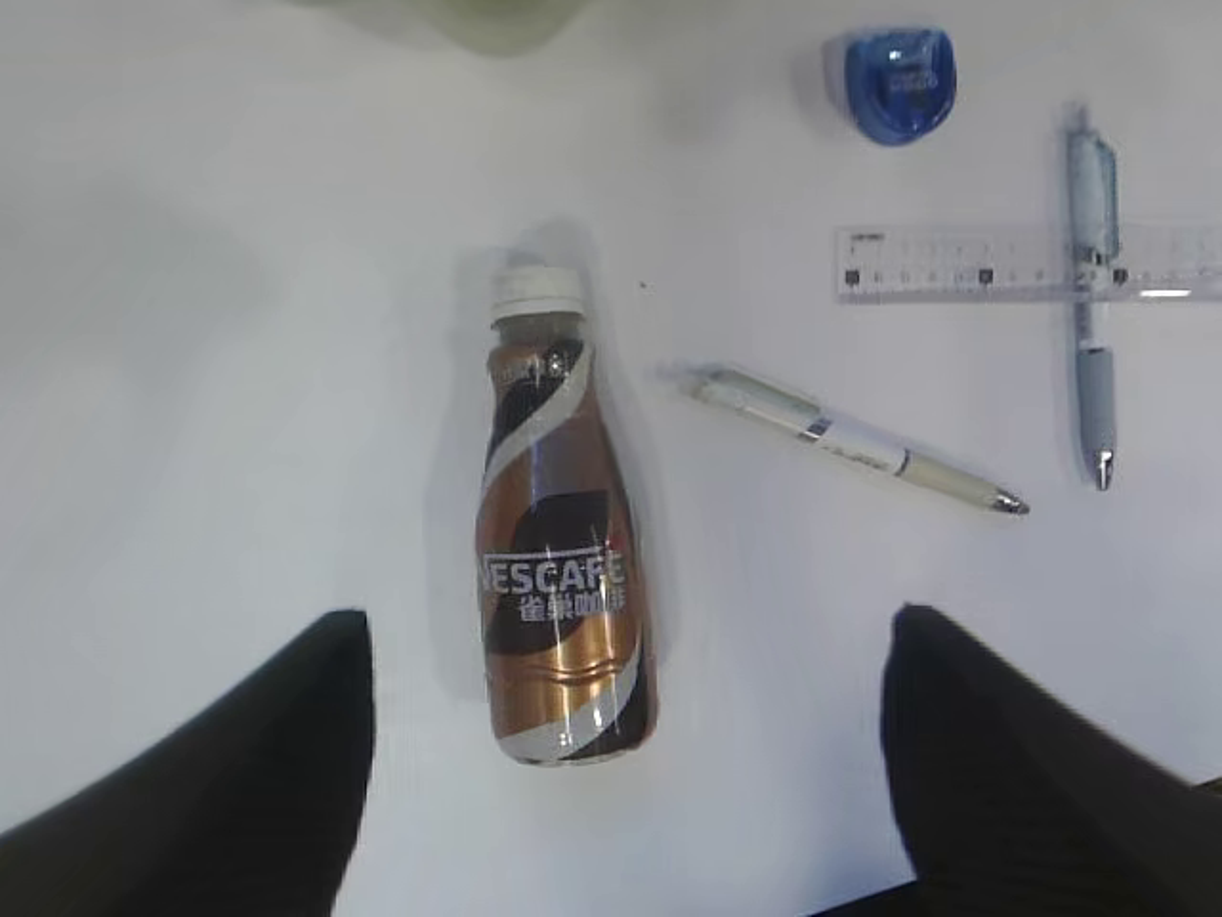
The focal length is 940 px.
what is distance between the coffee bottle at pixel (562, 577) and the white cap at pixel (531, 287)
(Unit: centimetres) 9.6 cm
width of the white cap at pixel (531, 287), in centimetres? 1.6 cm
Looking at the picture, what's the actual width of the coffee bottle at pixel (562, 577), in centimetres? 5.0 cm
